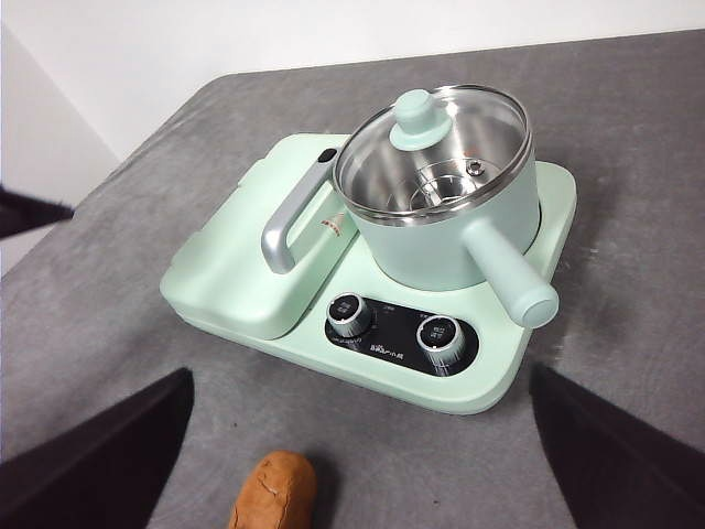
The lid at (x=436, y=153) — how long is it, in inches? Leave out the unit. 6.1
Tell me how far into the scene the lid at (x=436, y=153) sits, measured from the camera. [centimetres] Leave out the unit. 37.3
